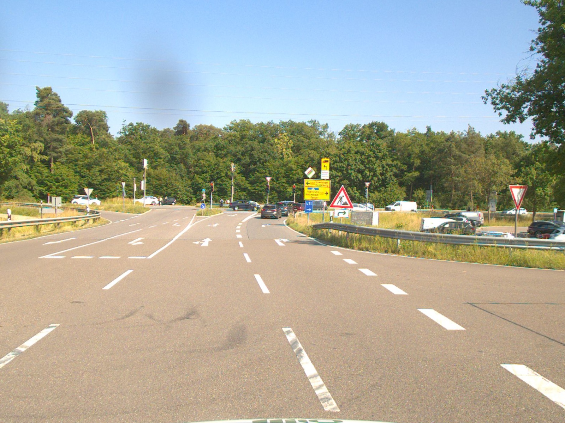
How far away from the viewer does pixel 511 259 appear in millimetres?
16752

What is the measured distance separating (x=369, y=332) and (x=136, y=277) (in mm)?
6468

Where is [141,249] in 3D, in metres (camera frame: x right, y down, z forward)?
(-5.01, 1.27, 20.08)

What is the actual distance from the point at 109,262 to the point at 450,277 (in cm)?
884

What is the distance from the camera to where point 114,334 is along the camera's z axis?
6.78 meters

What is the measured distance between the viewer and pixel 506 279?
42.2ft

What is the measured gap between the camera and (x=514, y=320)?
8.08m

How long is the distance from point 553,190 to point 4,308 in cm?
1737

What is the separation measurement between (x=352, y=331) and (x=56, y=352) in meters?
3.44

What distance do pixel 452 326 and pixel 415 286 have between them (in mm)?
3825

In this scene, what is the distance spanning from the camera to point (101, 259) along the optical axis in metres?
16.0

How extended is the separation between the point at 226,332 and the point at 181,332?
1.76ft

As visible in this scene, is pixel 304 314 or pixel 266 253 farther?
pixel 266 253

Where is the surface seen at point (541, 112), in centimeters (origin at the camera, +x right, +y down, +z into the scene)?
(941, -344, 2097)

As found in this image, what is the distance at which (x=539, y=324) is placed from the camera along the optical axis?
7.87 metres

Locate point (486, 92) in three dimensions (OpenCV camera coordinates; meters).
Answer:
(7.37, -4.12, 20.79)

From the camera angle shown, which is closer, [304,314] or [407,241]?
[304,314]

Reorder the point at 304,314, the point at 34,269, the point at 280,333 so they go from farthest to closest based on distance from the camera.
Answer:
the point at 34,269
the point at 304,314
the point at 280,333

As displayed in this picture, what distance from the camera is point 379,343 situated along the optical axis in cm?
663

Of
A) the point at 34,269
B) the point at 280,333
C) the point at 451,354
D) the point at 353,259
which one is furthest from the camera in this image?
the point at 353,259

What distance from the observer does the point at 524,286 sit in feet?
38.7

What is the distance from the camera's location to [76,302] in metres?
8.84

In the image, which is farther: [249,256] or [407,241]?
[407,241]
